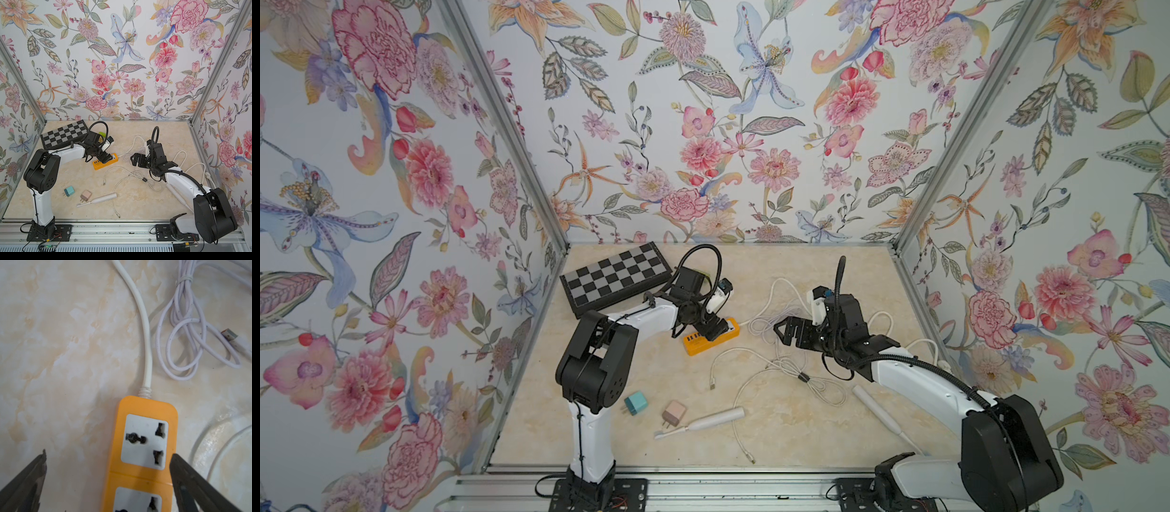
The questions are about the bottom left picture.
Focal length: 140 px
**quick check: the orange power strip at (x=142, y=451) left or right of the tool tip**
right

**Looking at this photo, what's the depth of the orange power strip at (x=142, y=451)? In metres, please. Number only.**
0.102

